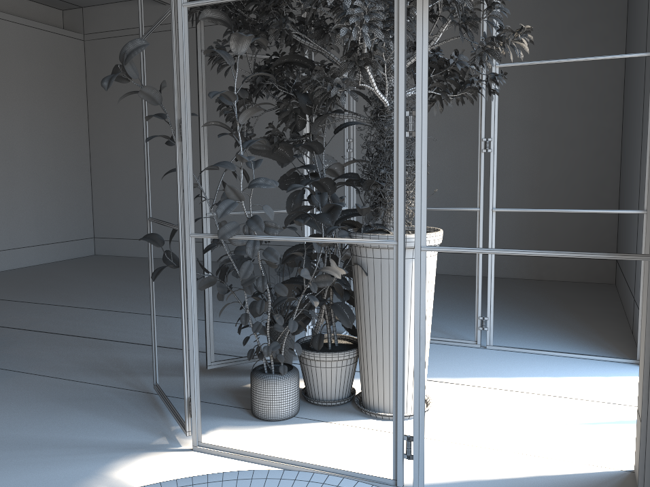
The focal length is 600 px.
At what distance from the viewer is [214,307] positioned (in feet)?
21.4

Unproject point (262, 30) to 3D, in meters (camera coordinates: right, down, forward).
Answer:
(-0.41, -1.40, 3.93)

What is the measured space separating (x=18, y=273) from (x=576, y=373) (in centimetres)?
782

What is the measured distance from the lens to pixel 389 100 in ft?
11.4

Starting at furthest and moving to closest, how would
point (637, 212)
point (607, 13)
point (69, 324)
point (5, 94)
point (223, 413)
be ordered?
1. point (5, 94)
2. point (607, 13)
3. point (69, 324)
4. point (637, 212)
5. point (223, 413)

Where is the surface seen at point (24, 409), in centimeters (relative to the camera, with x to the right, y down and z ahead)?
(-186, 103, 372)

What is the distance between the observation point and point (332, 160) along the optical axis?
4.26 m

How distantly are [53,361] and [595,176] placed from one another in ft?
21.3

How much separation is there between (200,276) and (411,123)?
6.41m

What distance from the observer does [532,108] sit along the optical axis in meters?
7.80

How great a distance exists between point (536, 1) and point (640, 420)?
6.35 metres

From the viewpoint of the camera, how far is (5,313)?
249 inches

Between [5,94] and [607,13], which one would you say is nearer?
[607,13]

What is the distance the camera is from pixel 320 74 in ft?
9.60

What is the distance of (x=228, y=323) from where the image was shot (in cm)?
582

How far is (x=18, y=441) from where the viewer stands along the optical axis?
329cm

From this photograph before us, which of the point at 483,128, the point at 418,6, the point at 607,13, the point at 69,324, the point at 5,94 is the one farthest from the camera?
the point at 5,94

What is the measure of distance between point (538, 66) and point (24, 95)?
7595 mm

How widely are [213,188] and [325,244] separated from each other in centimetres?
682

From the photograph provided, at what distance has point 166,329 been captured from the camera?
18.4 ft

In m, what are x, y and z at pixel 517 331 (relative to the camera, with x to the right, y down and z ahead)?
(1.73, 0.79, 5.46)

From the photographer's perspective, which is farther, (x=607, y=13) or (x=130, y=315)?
(x=607, y=13)

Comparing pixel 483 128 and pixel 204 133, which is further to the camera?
pixel 483 128
